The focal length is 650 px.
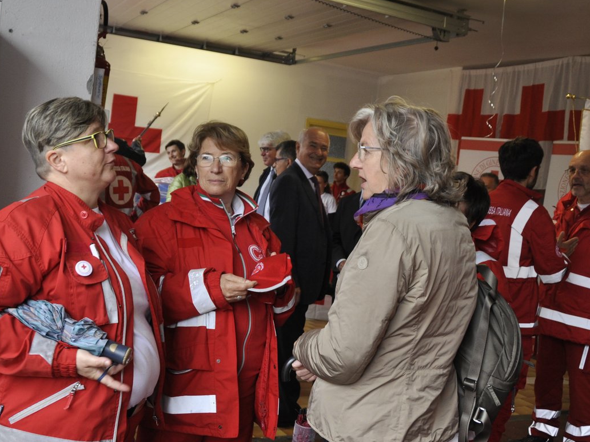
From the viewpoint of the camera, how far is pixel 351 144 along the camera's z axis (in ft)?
34.8

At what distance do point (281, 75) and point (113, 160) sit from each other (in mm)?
8450

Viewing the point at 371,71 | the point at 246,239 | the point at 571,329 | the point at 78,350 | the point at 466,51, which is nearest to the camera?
the point at 78,350

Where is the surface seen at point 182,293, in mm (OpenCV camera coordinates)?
(-332, 213, 1902)

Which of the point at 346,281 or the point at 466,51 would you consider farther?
the point at 466,51

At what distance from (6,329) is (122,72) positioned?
7826mm

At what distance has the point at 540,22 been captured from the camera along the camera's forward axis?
666cm

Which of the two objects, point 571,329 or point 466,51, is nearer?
point 571,329

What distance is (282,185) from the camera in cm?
365

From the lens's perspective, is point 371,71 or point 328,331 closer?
point 328,331

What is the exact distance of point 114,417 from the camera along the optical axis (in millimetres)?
1507

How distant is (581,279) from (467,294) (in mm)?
2329

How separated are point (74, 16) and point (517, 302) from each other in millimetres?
2393

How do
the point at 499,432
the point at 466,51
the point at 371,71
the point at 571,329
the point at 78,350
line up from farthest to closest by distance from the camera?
the point at 371,71
the point at 466,51
the point at 571,329
the point at 499,432
the point at 78,350

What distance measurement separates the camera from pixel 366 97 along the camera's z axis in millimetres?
10662

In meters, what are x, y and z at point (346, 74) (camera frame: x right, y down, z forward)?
(0.79, -2.28, 10.35)

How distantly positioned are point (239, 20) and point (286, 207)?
4697 mm

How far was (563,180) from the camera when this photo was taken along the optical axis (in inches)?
298

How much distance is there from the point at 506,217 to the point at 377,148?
1.82 meters

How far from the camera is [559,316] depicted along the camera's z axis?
12.1 ft

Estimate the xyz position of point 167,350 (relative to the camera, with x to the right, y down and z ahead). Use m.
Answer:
(-0.39, 0.40, 1.98)

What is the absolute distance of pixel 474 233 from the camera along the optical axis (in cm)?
240

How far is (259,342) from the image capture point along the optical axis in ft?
6.73
